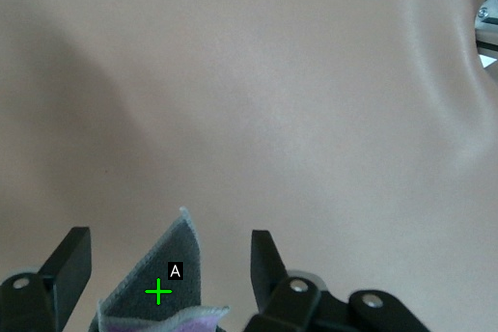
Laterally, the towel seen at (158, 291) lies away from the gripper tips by 0.7 centimetres left.
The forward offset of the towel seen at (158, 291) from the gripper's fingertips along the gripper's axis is 1.9 centimetres.
